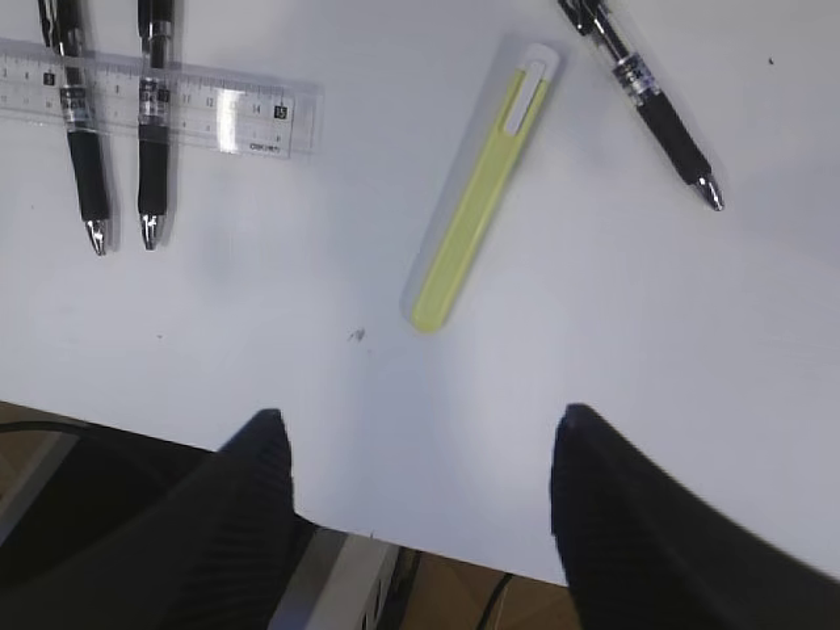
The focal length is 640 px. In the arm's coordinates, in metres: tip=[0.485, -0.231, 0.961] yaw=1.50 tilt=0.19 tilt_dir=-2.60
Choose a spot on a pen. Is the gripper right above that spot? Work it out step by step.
Pen: at (687, 160)
Where the gripper would land: (451, 249)
Offset right in the image ~ 0.095 m
Offset up in the image ~ 0.038 m
Image right, in the arm's axes = (cos(yaw), sin(yaw)) = (cos(1.50), sin(1.50)) = (0.071, 0.997)
Image up, in the arm's axes = (-sin(yaw), cos(yaw)) = (-0.997, 0.071)
Move = offset right * image right + offset up * image up = 0.095 * (0.071, 0.997) + 0.038 * (-0.997, 0.071) = (-0.031, 0.097) m
Target = tip + move = (0.485, -0.231) + (-0.031, 0.097) = (0.454, -0.134) m
Distance to move = sqrt((-0.031)**2 + 0.097**2) = 0.102 m
Lined up (within 0.02 m)? 0.102 >= 0.02, so no
